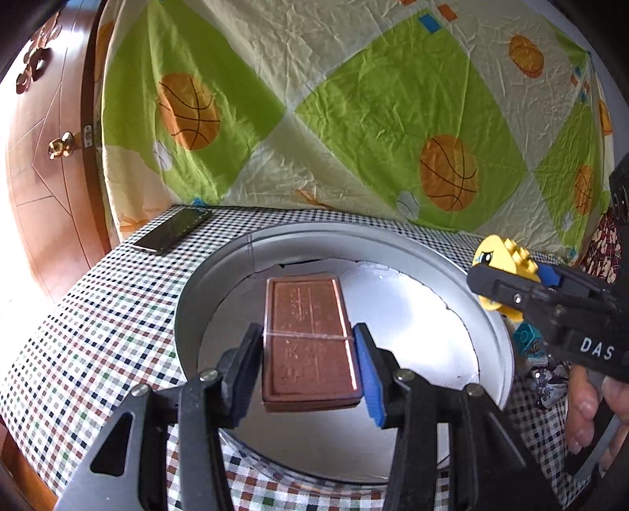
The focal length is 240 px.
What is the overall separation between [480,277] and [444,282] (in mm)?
138

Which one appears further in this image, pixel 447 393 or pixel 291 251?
pixel 291 251

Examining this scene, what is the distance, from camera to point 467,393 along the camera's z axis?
6.1 cm

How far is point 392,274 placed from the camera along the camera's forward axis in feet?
0.949

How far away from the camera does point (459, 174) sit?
383 millimetres

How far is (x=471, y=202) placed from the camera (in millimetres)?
417

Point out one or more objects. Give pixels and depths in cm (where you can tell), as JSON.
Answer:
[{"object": "round metal pan", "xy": [220, 283], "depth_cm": 22.7}, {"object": "flat brown case", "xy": [309, 334], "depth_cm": 10.9}, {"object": "phone", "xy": [173, 230], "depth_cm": 35.9}, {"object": "checked tabletop", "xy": [98, 315]}]

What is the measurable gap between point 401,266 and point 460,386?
16.2 cm

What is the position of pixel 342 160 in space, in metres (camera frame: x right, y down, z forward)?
(0.064, -0.198, 0.408)

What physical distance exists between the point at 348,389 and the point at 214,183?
429 millimetres

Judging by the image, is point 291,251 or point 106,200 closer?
point 291,251

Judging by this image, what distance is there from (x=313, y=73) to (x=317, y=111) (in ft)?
0.237

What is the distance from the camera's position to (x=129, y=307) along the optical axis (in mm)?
216

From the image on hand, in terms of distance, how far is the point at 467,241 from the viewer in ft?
1.477

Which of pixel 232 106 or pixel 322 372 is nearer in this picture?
pixel 322 372

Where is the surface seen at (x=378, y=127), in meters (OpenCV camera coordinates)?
(0.123, -0.245, 0.351)

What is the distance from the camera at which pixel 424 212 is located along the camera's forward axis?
18.00 inches

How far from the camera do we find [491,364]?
0.147 metres
